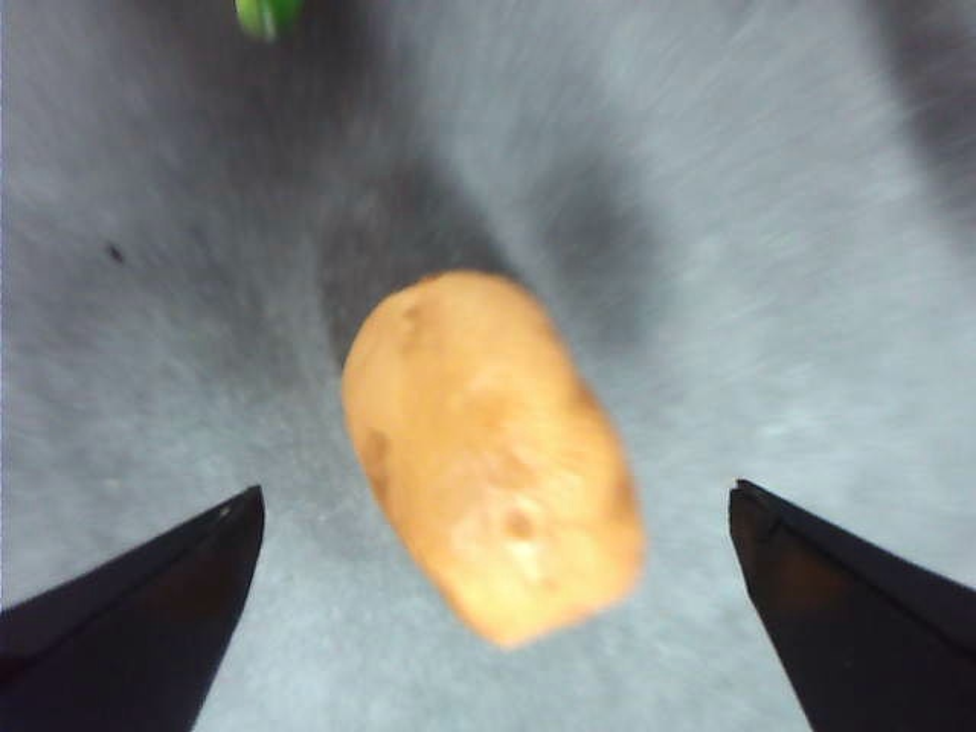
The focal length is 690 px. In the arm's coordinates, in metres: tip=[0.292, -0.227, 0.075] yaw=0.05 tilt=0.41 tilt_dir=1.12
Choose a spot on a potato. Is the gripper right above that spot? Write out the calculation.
Potato: at (490, 450)
Spot straight below the gripper: (491, 499)
Error right in the image ≈ 0.000 m
Error up in the image ≈ 0.010 m
Image right, in the arm's axes = (cos(yaw), sin(yaw)) = (cos(0.05), sin(0.05)) = (0.999, 0.050)
Image up, in the arm's axes = (-sin(yaw), cos(yaw)) = (-0.050, 0.999)
Move = error right × image right + error up × image up = 0.000 × (0.999, 0.050) + 0.010 × (-0.050, 0.999) = (-0.001, 0.010) m
New position = tip + move = (0.292, -0.227) + (-0.001, 0.010) = (0.291, -0.217) m
Length of the move = √((-0.001)² + 0.010²) = 0.010 m
Lined up (within 0.02 m)? 0.010 < 0.02, so yes
